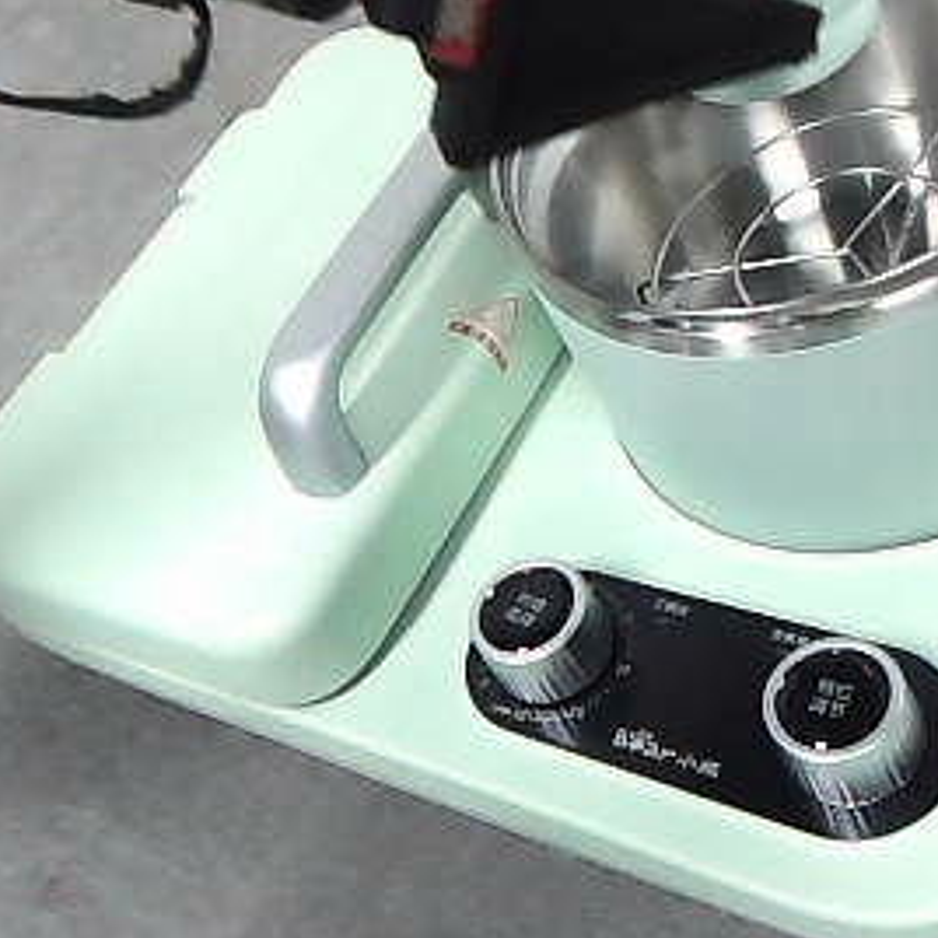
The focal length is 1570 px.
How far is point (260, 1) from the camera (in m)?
0.33
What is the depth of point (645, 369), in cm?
37.3
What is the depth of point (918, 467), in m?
0.37
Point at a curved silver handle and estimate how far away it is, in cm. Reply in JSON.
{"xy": [302, 386], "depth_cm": 42.6}
